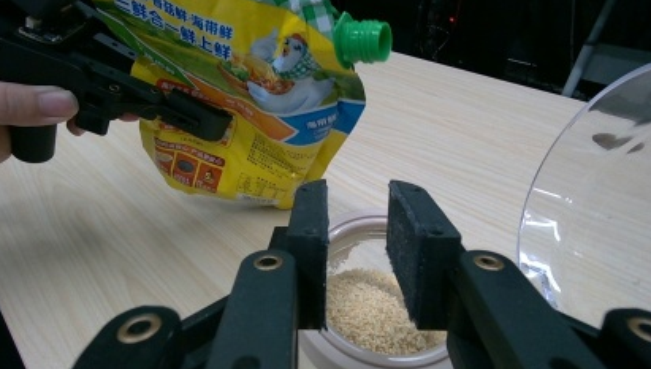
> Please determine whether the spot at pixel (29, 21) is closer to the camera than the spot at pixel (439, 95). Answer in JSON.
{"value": true}
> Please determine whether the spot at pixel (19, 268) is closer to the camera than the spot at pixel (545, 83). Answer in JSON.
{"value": true}
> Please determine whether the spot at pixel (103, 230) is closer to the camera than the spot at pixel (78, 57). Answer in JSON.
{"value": false}
